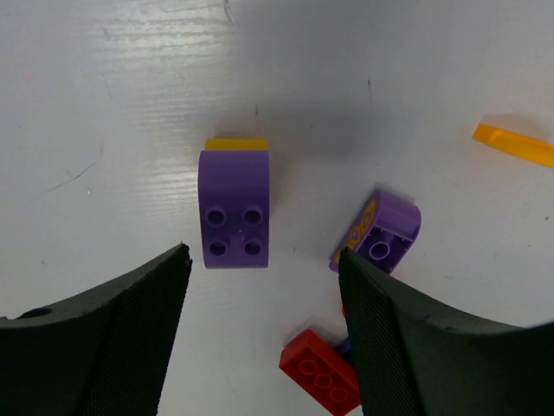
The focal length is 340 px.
Euclidean distance, fingertips → the purple lego at x=234, y=177?
A: 0.9 inches B: 1.4 inches
B
